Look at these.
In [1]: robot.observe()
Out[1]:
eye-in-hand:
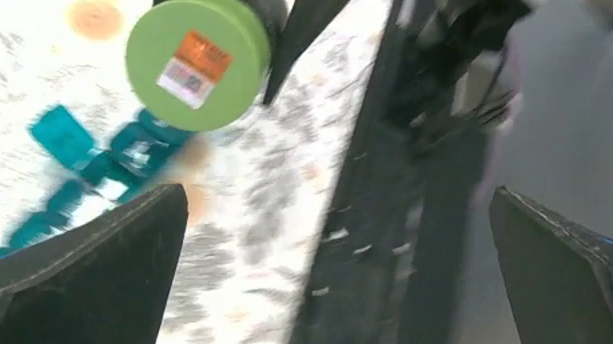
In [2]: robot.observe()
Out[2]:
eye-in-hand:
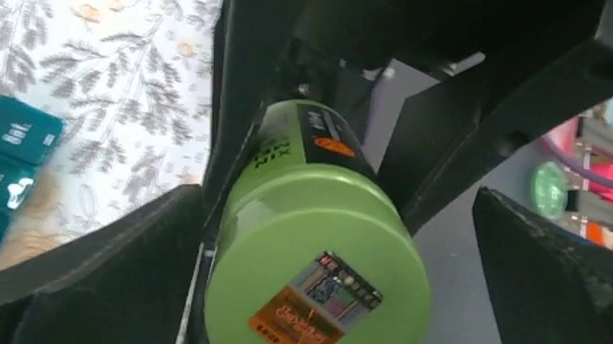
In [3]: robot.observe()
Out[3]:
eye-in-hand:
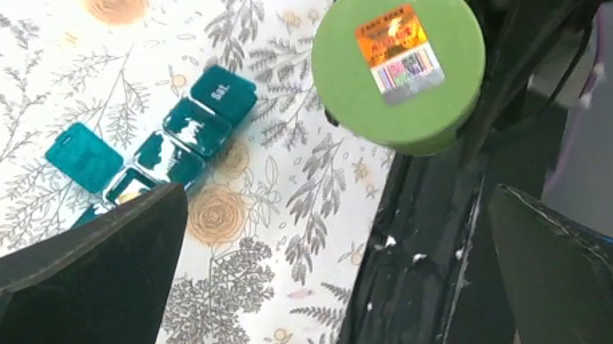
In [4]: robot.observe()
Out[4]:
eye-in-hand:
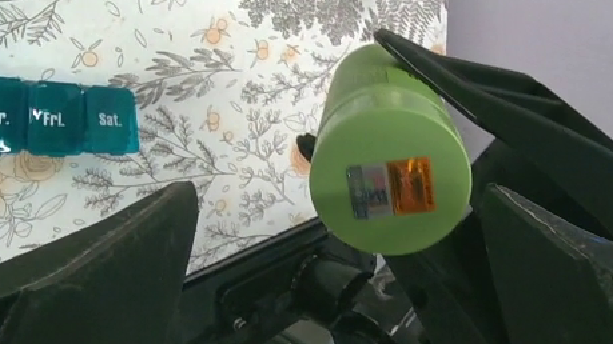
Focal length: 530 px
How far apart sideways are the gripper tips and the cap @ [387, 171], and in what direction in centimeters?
1.5 cm to the right

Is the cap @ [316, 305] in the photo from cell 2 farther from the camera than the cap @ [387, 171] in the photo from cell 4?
no

